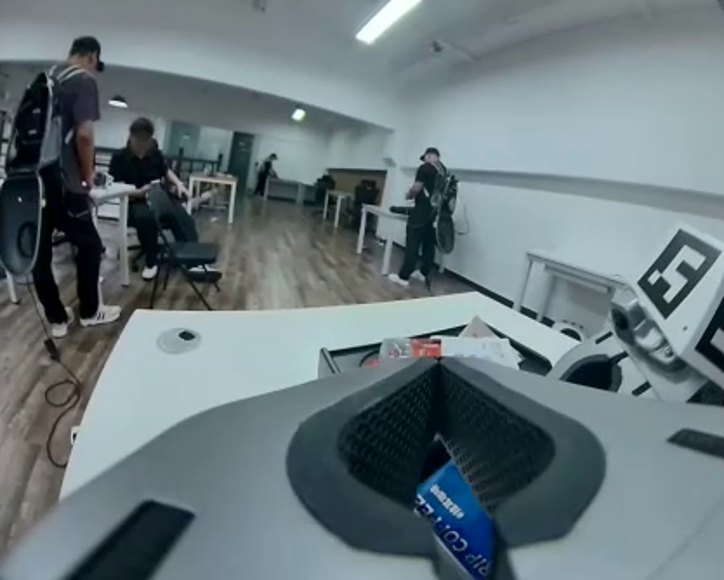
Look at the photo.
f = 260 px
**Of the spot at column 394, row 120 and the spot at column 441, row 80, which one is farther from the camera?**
spot at column 394, row 120

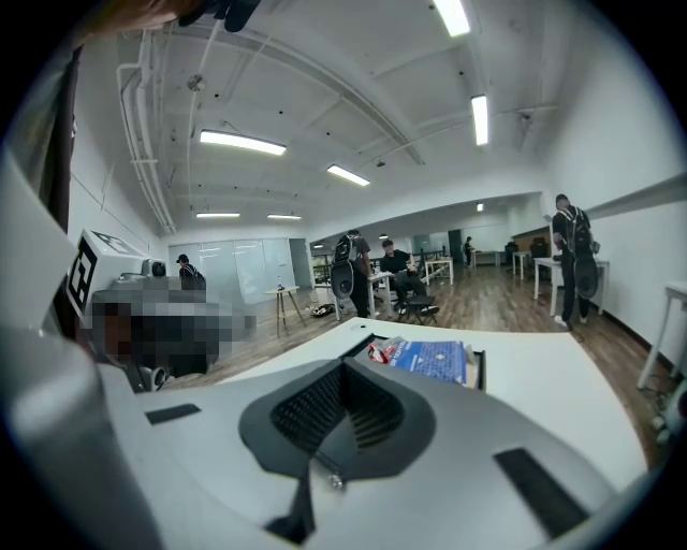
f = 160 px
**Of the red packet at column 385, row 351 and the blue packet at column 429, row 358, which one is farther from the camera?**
red packet

